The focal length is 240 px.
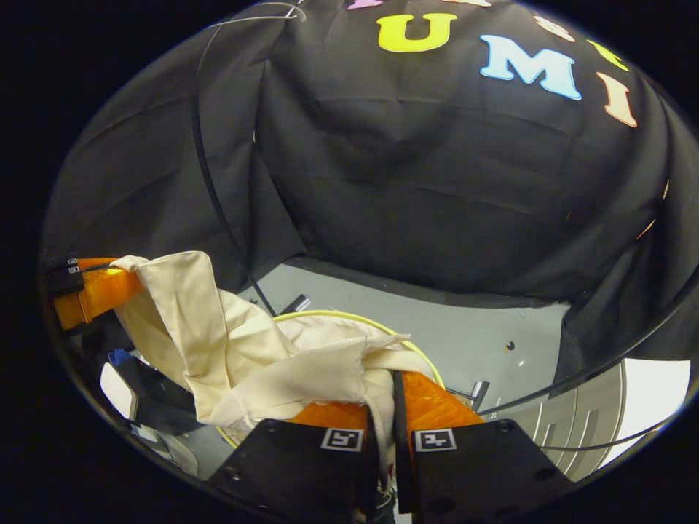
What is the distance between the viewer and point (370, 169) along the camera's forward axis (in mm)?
724

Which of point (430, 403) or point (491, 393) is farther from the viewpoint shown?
point (491, 393)

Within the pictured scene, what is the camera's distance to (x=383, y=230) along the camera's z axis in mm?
855

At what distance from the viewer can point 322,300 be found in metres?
1.01

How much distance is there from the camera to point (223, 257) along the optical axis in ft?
3.08

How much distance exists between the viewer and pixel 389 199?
766mm

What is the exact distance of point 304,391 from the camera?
0.356 ft

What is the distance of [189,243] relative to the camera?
787mm

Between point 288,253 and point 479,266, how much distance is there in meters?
0.85

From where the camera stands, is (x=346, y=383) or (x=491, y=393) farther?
(x=491, y=393)

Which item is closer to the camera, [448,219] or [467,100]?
[467,100]

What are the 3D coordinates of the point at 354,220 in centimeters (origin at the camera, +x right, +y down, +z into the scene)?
(1.5, -17.8, 87.7)

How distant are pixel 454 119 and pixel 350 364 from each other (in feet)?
2.44

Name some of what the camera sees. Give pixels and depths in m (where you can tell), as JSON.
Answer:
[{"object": "laundry hamper", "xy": [328, 316]}, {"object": "garment", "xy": [240, 357]}, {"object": "smooth grey floor", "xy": [502, 320], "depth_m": 0.816}]

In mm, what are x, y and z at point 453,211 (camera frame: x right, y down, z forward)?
(338, -194, 697)

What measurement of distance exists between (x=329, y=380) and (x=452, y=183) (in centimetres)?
72.0

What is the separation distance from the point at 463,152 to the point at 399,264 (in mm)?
557

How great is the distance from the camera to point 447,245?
31.23 inches
